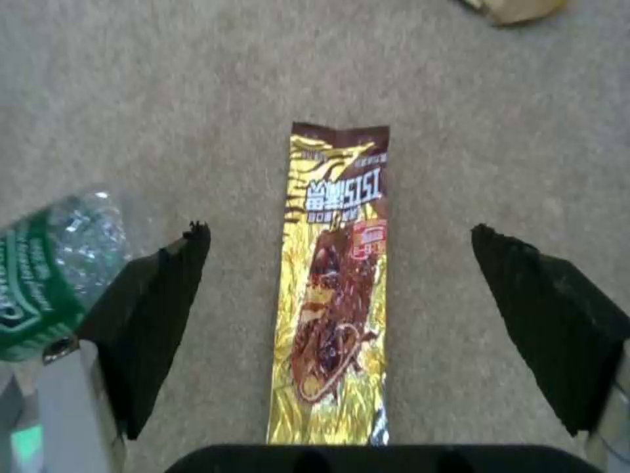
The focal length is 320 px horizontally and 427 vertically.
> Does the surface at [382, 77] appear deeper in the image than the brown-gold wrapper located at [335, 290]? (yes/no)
Yes.
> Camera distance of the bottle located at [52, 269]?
~6.5 in.
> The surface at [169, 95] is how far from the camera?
~10.0 in.
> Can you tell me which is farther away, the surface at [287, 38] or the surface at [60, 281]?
The surface at [287, 38].
